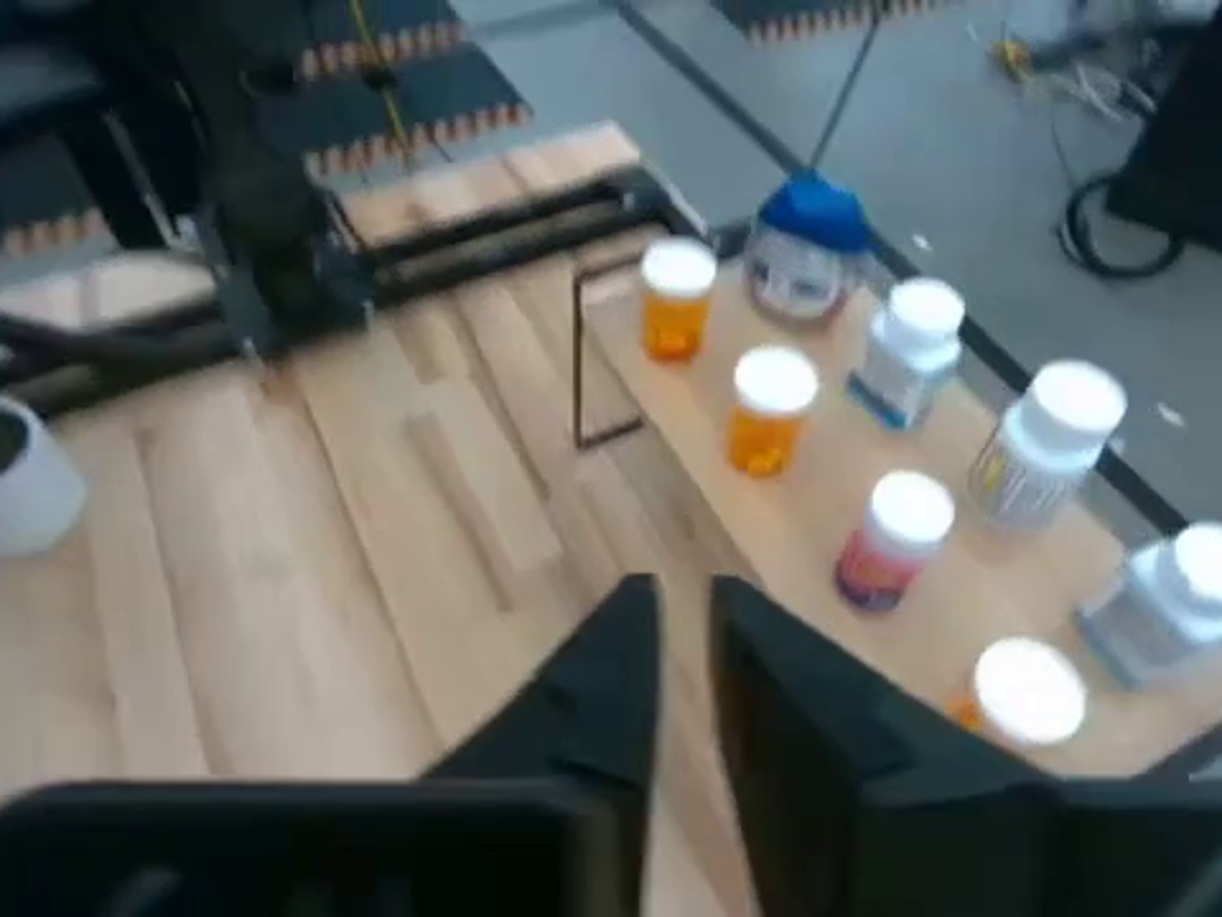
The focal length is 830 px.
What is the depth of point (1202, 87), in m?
1.844
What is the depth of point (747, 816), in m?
0.088
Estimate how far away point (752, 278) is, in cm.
55.6
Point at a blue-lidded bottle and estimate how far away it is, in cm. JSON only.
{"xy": [808, 240], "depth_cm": 50.4}
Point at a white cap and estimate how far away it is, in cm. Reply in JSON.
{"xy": [1029, 683], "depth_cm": 34.7}
